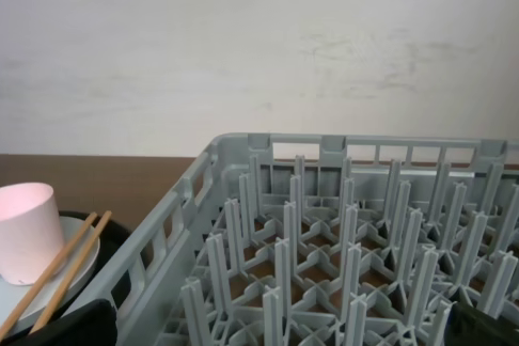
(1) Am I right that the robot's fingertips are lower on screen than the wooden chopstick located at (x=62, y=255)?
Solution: Yep.
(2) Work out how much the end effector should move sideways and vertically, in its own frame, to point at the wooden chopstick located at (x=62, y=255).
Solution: Left by 0.218 m, then down by 0.131 m.
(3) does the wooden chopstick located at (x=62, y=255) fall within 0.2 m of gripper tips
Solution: Nope.
